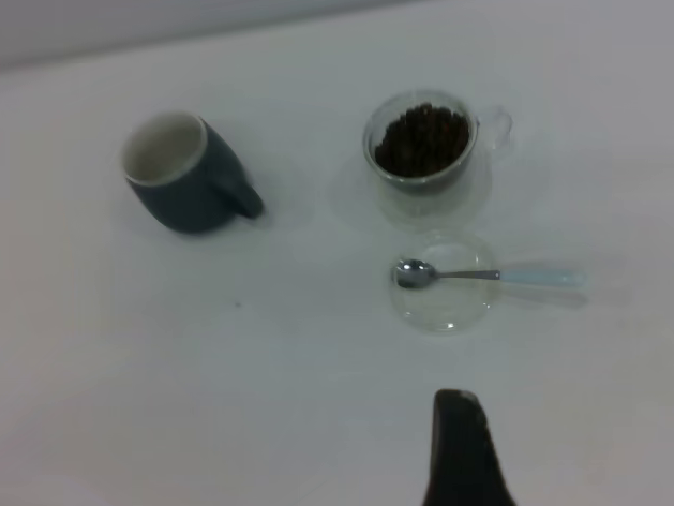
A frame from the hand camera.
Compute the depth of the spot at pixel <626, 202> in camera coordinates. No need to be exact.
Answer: About 0.51 meters
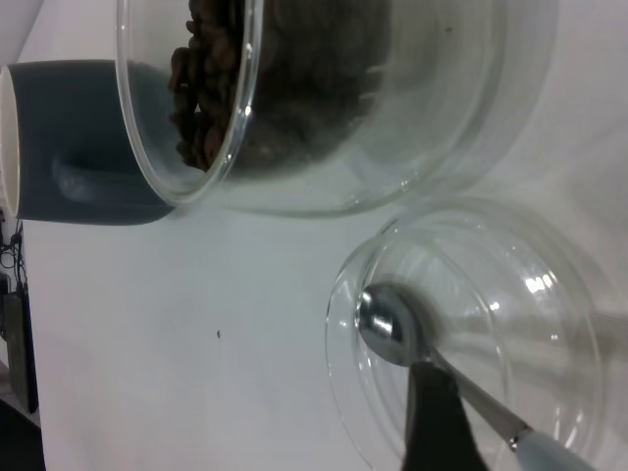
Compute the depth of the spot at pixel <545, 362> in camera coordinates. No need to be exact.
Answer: About 0.16 meters
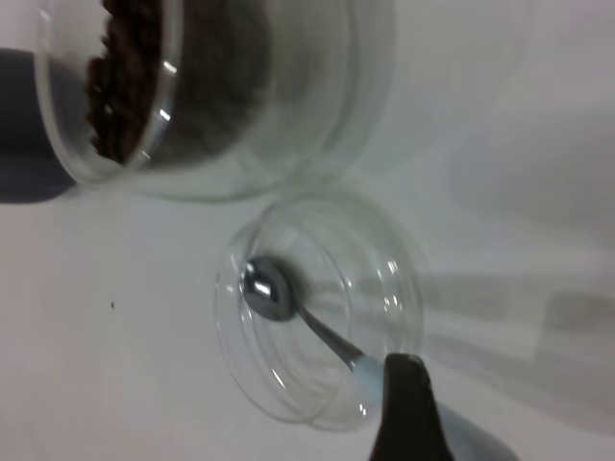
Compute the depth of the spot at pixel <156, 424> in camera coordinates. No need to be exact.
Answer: About 0.33 meters
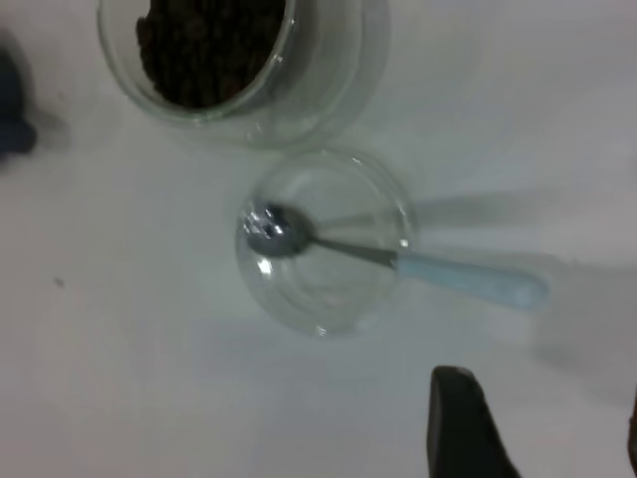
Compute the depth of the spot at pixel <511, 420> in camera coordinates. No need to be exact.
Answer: About 0.26 meters
